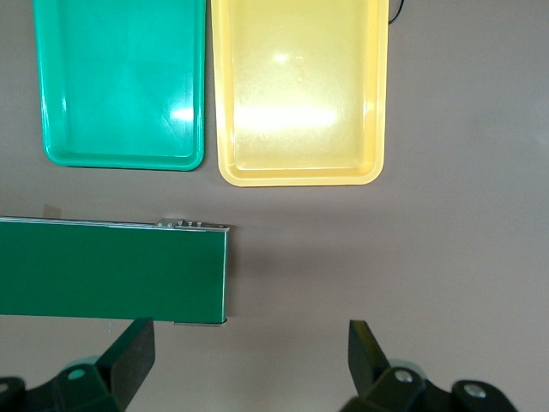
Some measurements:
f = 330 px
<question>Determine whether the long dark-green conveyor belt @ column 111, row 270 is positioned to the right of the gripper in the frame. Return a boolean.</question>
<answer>false</answer>
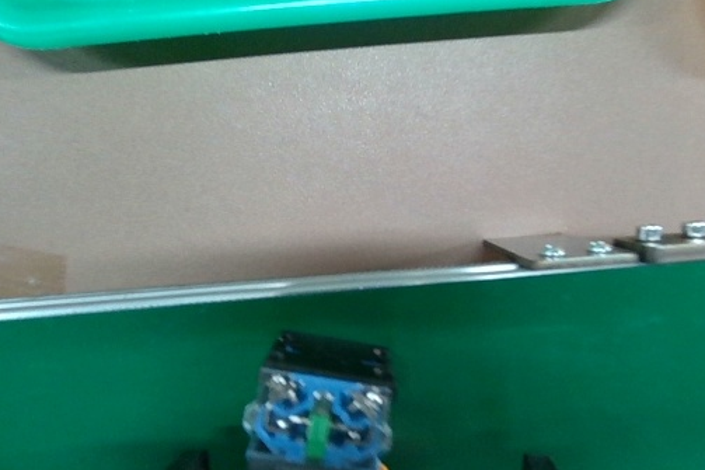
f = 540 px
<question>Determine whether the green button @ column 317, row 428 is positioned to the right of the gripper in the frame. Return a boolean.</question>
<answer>false</answer>
